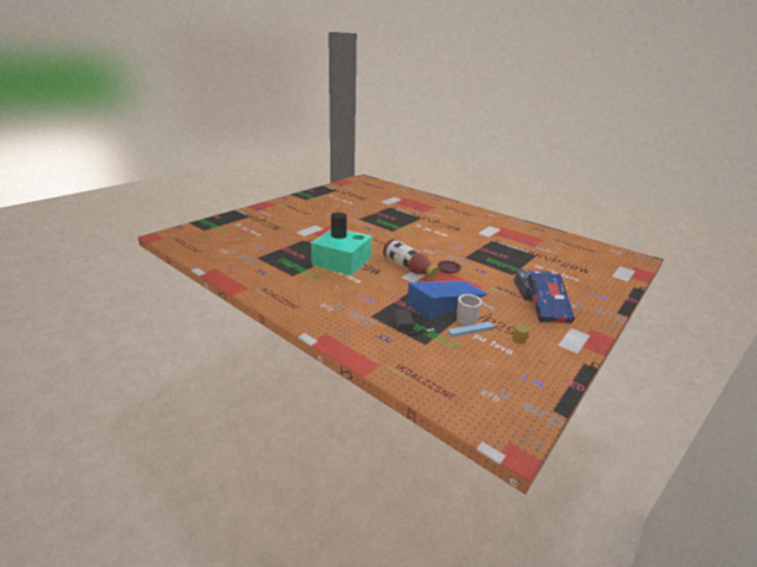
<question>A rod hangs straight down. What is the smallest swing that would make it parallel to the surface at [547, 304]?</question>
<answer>69 degrees</answer>
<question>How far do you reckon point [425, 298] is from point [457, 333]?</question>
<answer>0.098 m</answer>
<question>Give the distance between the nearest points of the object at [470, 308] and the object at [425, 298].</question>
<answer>0.021 m</answer>
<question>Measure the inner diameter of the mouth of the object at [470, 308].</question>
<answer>0.039 m</answer>
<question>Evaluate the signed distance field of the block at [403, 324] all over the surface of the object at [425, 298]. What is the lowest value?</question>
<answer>0.027 m</answer>
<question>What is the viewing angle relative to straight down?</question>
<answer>60 degrees</answer>
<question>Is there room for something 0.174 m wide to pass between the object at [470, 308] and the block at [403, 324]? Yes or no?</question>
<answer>no</answer>
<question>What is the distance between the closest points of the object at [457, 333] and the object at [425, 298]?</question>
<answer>0.054 m</answer>
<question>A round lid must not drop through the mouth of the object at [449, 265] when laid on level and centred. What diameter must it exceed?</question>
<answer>0.052 m</answer>
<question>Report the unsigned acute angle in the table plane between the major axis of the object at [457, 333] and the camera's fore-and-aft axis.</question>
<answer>69 degrees</answer>
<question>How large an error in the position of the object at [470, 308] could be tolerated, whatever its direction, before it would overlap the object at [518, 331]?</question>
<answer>0.074 m</answer>
